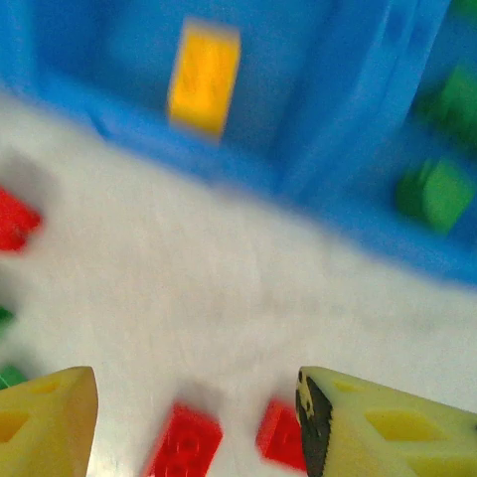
tool tip to the small red square at pixel (187, 446) along axis ... 8.1 cm
fingertip distance (the orange lego at pixel (207, 65)) ... 17.7 cm
lateral correction for the small red square at pixel (187, 446) ... left 0.4 cm
Vertical direction from the tool axis to the small red square at pixel (187, 446) in wrist view ... down
